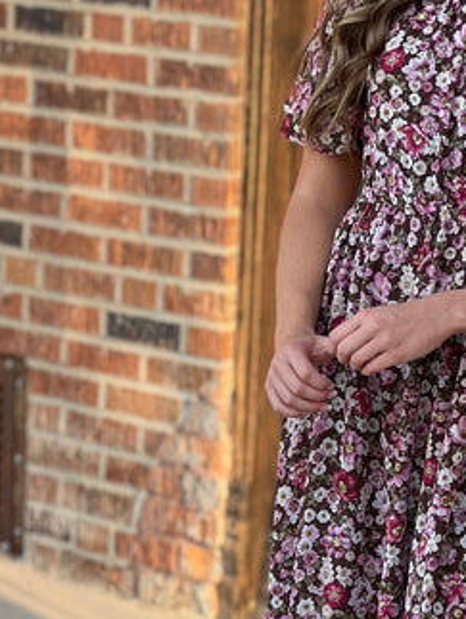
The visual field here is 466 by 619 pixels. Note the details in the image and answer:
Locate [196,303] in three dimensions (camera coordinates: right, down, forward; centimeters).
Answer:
(-8, -1, 554)

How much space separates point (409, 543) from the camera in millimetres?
3195

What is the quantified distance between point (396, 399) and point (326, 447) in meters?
0.11

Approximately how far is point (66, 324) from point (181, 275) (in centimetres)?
38

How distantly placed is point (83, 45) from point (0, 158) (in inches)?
14.6

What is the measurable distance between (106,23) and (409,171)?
99.5 inches

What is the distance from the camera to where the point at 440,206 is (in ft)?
10.5

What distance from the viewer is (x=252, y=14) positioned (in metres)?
5.39

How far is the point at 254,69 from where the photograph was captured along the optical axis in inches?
213

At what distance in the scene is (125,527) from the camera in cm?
573

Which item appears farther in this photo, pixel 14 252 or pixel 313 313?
pixel 14 252

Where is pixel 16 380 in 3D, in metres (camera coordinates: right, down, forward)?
(-0.51, 0.17, 5.92)

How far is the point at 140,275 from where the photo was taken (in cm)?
563

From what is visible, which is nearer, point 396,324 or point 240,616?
point 396,324

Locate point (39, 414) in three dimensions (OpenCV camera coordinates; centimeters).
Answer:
(-45, 25, 589)

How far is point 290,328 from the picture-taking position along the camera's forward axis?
325 cm

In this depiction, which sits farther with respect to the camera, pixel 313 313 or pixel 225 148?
pixel 225 148

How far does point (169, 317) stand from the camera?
559 centimetres

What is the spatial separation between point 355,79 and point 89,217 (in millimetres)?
2528

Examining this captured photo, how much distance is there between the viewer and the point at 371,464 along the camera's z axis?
3.23m

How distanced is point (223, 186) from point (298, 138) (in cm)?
210
